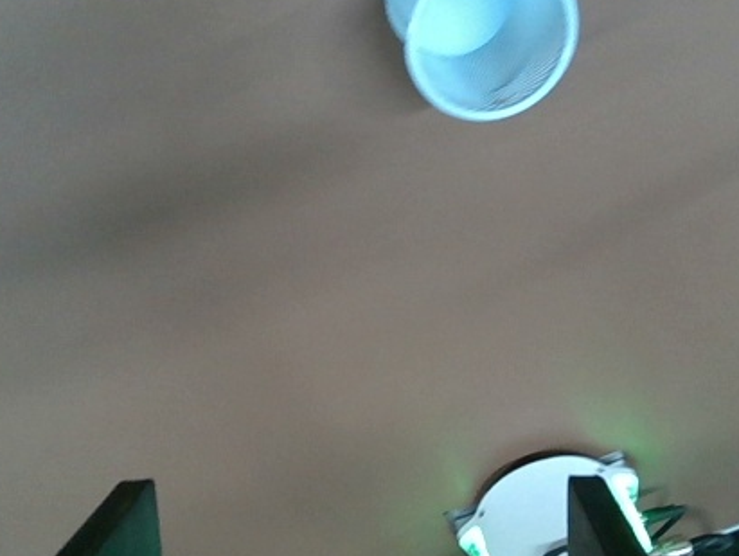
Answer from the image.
estimated depth of the surface at (153, 137) - 0.454 m
foreground pick, the surface at (80, 483) vs the surface at (497, 90) - The surface at (497, 90)
the surface at (583, 42) depth from viewpoint - 0.449 m
measured depth of the surface at (712, 393) - 0.659 m
